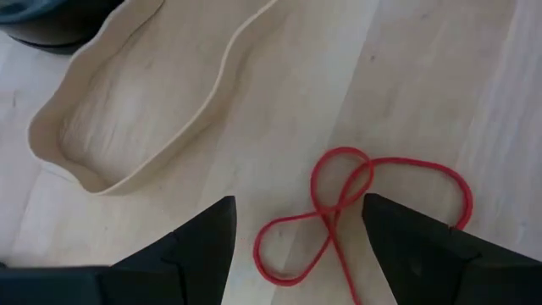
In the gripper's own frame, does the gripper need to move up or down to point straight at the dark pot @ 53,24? Up.
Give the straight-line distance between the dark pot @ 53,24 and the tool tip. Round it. About 13 centimeters.
